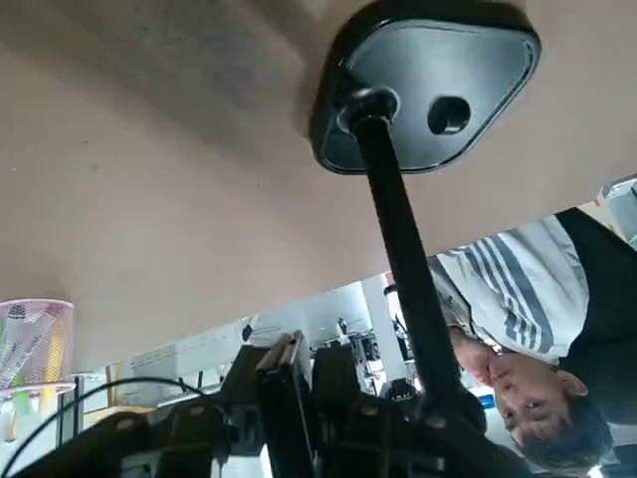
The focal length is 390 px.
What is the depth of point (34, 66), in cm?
17.6
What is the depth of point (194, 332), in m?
0.740
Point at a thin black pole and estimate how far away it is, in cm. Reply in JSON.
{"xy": [436, 365], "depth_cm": 17.2}
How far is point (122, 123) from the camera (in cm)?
22.0
